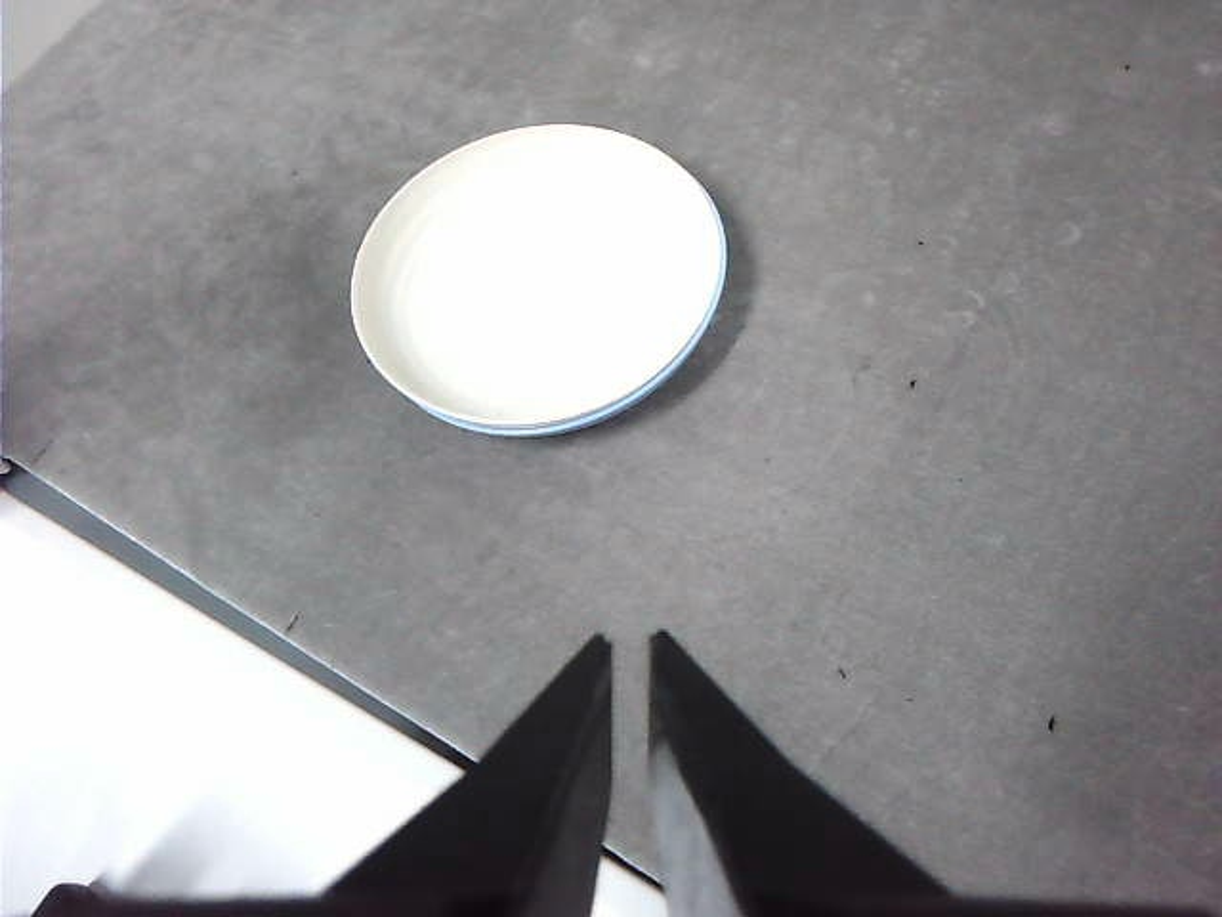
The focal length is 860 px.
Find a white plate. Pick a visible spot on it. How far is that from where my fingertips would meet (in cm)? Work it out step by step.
Where the fingertips would meet: pixel (633, 662), depth ≈ 12.3 cm
White plate: pixel (539, 277), depth ≈ 49.1 cm
Forward = object depth − fingertip depth = 49.1 − 12.3 = 36.8 cm
Right of the fingertips ≈ -5.1 cm
Down from the fingertips ≈ -13.1 cm
Distance = √(forward² + right² + down²) = √(36.8² + (-5.1)² + (-13.1)²) = 39.4 cm
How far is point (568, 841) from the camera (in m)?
0.085
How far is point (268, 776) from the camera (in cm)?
40.0
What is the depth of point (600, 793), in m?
0.106
